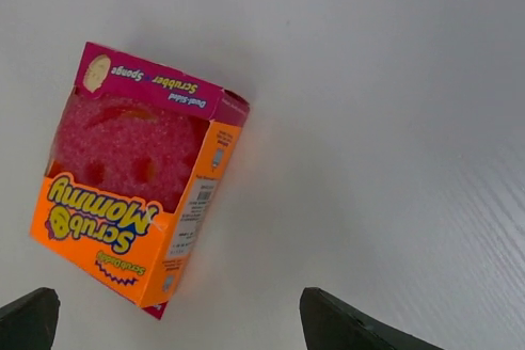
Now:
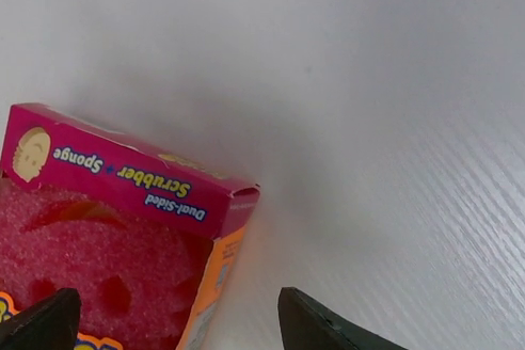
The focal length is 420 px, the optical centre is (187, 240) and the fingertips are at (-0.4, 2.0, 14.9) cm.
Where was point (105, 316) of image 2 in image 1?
[135, 182]
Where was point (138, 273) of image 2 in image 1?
[160, 150]
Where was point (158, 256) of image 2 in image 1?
[174, 137]
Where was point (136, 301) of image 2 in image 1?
[157, 169]
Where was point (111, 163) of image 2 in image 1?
[148, 74]
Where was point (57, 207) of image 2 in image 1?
[110, 109]
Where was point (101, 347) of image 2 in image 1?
[131, 202]
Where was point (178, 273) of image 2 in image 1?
[186, 147]
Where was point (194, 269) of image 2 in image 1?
[197, 144]
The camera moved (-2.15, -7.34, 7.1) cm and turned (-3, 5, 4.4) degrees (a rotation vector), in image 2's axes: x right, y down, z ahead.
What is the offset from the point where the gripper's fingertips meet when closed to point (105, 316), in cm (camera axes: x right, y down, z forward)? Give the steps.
Same point in image 1: (135, 182)
Lens distortion: small
With the camera's turn undone = (135, 182) rotated by (3, -5, -4.4) degrees = (91, 164)
Shift in y = 164 − 316 = -152 px
Pixels from centre = 164 − 240 = -76 px
Depth = (focal length × move down − pixels from centre × move ahead) / shift = (420 × (-7.34) − (-76) × 7.1) / (-152) = (-3082.8 − (-539.6)) / (-152) = -2543.2 / (-152) = 16.7 cm
Right of the camera = (x − centre x) × depth / focal length = (105 − 187) × 16.7 / 420 = -3.3 cm
Down from the camera = (y − centre y) × depth / focal length = (316 − 240) × 16.7 / 420 = 3.0 cm
Offset = (right, down, depth) − fingertips = (-3.3, 3.0, 16.7) − (-0.4, 2.0, 14.9) = (-2.9, 1.0, 1.8) cm
Between the fingers? no
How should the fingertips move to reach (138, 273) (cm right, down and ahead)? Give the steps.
Same point in image 1: (160, 150)
Lens distortion: small
With the camera's turn undone = (160, 150) rotated by (3, -5, -4.4) degrees = (114, 130)
Shift in y = 130 − 273 = -143 px
Pixels from centre = 130 − 240 = -110 px
Depth = (focal length × move down − pixels from centre × move ahead) / shift = (420 × (-7.34) − (-110) × 7.1) / (-143) = (-3082.8 − (-781)) / (-143) = -2301.8 / (-143) = 16.1 cm
Right of the camera = (x − centre x) × depth / focal length = (138 − 187) × 16.1 / 420 = -1.9 cm
Down from the camera = (y − centre y) × depth / focal length = (273 − 240) × 16.1 / 420 = 1.3 cm
Offset = (right, down, depth) − fingertips = (-1.9, 1.3, 16.1) − (-0.4, 2.0, 14.9) = (-1.5, -0.7, 1.2) cm
Between the fingers? maybe
